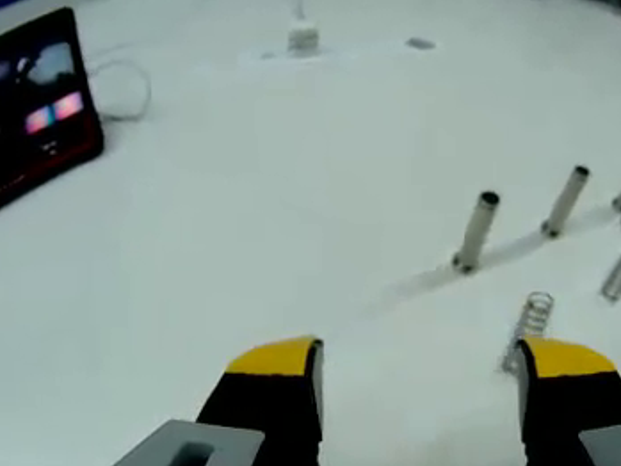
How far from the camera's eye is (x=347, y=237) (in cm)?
24.0

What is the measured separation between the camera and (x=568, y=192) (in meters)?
0.20

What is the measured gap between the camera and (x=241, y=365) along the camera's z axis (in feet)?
0.33

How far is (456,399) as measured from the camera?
16.5 cm

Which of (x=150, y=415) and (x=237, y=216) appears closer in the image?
(x=150, y=415)

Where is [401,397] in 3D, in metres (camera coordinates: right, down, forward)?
(0.039, 0.082, 0.170)

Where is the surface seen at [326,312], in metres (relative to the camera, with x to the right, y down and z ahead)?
(0.007, 0.043, 0.205)

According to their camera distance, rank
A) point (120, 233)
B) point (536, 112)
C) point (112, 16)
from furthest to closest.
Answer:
point (112, 16) > point (536, 112) > point (120, 233)

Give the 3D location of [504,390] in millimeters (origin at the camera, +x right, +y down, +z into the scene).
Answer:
(92, 86, 164)

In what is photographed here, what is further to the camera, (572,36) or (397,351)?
(572,36)

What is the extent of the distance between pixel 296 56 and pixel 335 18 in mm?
176

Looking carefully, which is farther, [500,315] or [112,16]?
[112,16]

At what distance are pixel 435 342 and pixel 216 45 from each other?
1.484ft

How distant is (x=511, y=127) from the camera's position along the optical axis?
0.32m

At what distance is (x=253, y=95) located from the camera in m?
0.36

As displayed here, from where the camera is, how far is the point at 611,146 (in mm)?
294

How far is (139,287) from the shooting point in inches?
8.59

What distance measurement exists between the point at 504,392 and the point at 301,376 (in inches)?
5.05

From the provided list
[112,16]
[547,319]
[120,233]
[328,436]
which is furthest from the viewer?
[112,16]

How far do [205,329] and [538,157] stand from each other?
29.8cm

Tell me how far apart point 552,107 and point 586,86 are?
5.02 inches

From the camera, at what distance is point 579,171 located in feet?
0.62

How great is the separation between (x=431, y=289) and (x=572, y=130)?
0.26 meters
